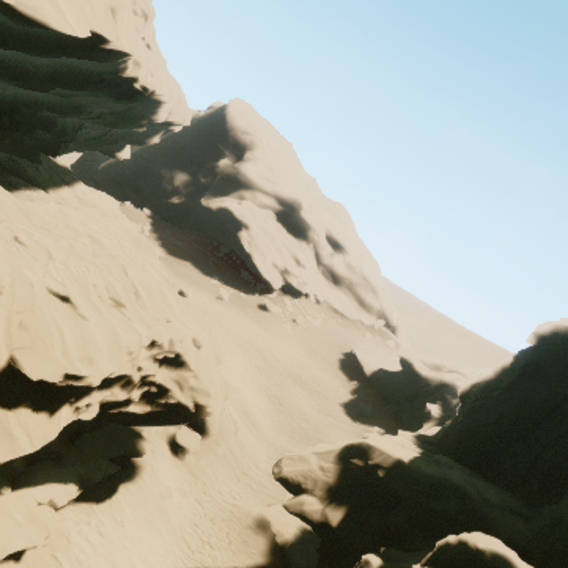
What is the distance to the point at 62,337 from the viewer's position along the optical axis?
13.9m

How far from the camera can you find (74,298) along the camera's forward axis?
1522 cm

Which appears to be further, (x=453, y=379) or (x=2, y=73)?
(x=453, y=379)

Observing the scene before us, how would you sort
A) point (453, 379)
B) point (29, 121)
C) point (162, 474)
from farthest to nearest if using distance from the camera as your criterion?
point (453, 379)
point (29, 121)
point (162, 474)

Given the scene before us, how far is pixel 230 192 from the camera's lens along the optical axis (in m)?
68.0

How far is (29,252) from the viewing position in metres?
16.3

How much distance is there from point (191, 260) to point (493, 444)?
4372 cm

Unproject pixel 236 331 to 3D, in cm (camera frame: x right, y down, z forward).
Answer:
(-446, 456, 4593)

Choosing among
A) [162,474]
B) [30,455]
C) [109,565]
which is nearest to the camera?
[109,565]

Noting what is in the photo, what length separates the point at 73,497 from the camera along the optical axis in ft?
54.6

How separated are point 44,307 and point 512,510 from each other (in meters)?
16.6

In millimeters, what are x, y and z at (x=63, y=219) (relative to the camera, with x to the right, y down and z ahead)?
(-9218, -2574, 20949)

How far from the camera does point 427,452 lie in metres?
20.0

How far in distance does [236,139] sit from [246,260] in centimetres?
2453

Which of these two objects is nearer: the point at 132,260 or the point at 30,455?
the point at 30,455

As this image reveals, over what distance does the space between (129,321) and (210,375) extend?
481 centimetres

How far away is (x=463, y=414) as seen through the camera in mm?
23616

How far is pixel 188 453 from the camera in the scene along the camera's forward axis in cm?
2468

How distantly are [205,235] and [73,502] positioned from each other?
4980cm

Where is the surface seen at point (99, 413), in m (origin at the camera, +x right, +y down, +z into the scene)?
(-6.62, 4.67, 17.28)

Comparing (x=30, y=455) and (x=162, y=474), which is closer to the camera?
(x=30, y=455)

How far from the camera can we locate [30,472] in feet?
53.2

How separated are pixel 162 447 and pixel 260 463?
7.57 m
